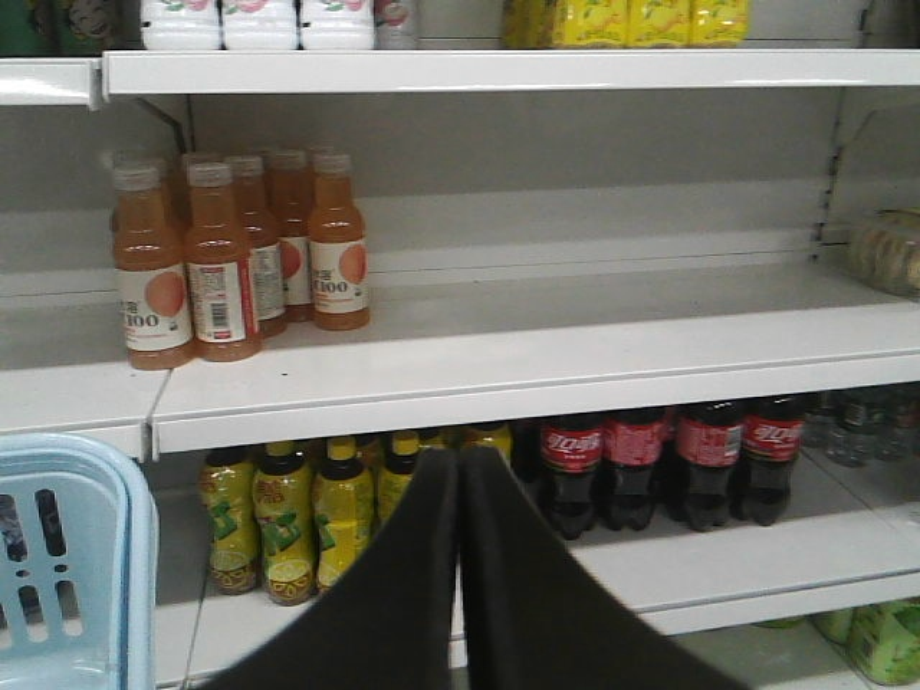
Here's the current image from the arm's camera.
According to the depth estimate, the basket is 329 millimetres from the camera.
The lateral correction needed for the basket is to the left.
